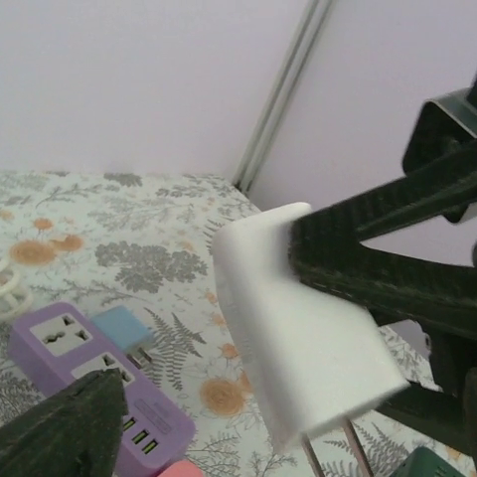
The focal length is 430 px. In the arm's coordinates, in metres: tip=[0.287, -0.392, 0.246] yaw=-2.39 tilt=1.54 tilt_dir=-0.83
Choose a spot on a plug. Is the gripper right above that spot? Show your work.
Plug: at (116, 322)
Where the gripper would land: (292, 392)
Offset right in the image ≈ -0.070 m
Offset up in the image ≈ 0.223 m
Image right, in the arm's axes = (cos(yaw), sin(yaw)) = (cos(-2.39), sin(-2.39)) = (-0.731, -0.683)
Image up, in the arm's axes = (-sin(yaw), cos(yaw)) = (0.683, -0.731)
Move = offset right × image right + offset up × image up = -0.070 × (-0.731, -0.683) + 0.223 × (0.683, -0.731) = (0.203, -0.115) m
Goal = tip + move = (0.287, -0.392) + (0.203, -0.115) = (0.490, -0.507) m
Distance to move = √(0.203² + (-0.115)²) = 0.233 m
Lined up (within 0.02 m)? 0.233 ≥ 0.02, so no
